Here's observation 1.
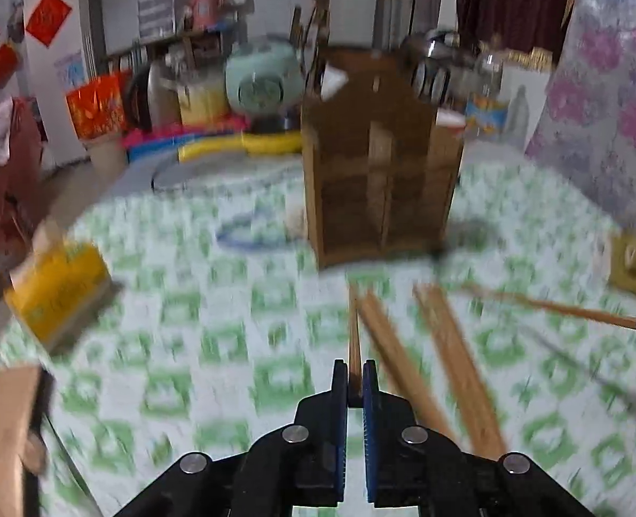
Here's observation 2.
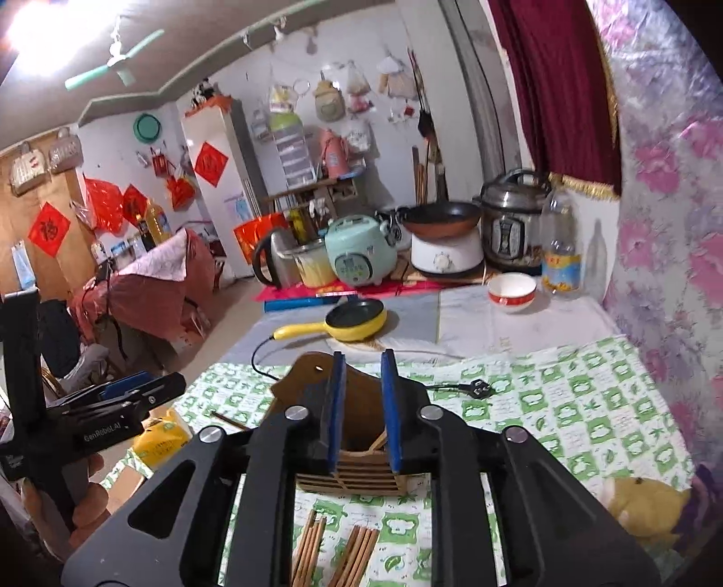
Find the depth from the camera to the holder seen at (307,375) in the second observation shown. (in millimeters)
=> 274
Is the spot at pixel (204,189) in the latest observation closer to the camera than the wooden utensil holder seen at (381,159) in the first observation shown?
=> no
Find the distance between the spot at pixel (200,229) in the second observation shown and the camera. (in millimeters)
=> 2587
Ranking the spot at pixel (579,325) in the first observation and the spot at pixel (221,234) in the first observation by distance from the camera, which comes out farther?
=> spot at pixel (221,234) in the first observation
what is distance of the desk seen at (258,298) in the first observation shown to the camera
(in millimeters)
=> 306
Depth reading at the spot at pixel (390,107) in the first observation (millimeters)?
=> 302
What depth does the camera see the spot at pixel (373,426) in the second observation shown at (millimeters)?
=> 285
